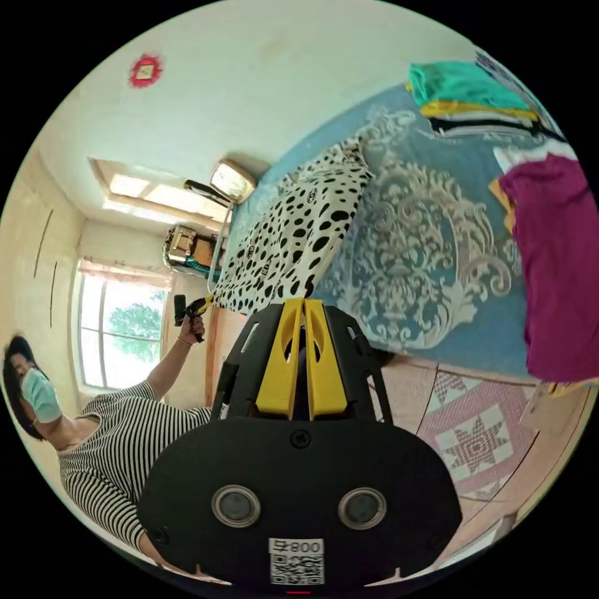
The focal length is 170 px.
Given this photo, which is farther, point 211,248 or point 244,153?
point 211,248

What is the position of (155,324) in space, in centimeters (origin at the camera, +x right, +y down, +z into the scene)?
(-399.9, 55.5, 380.6)

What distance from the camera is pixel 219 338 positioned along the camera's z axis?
4.531m

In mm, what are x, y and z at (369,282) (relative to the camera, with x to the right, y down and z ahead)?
(202, -66, 491)

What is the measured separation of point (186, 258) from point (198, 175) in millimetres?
2162

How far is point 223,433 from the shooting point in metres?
0.044

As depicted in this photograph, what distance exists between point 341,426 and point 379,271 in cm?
49.1

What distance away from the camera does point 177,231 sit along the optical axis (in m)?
2.925

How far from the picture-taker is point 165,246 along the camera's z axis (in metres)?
2.999

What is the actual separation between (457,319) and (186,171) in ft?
8.500

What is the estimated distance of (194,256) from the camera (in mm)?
3400

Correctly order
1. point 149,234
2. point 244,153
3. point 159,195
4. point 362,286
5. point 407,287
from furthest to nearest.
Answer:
point 149,234 → point 159,195 → point 244,153 → point 362,286 → point 407,287

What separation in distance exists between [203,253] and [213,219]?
863 mm

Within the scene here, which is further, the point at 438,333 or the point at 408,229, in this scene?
the point at 408,229

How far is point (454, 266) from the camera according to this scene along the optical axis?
308mm

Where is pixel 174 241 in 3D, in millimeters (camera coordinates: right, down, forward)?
(-2596, -1289, 2919)

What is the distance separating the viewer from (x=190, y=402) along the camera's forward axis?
4.044 metres

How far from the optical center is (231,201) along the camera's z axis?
1.855 metres

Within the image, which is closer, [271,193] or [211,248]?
[271,193]

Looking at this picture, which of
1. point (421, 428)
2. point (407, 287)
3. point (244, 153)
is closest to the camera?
point (407, 287)

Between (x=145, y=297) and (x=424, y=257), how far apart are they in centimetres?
542.0

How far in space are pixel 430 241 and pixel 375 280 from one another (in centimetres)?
18.8

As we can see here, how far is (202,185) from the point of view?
1749mm
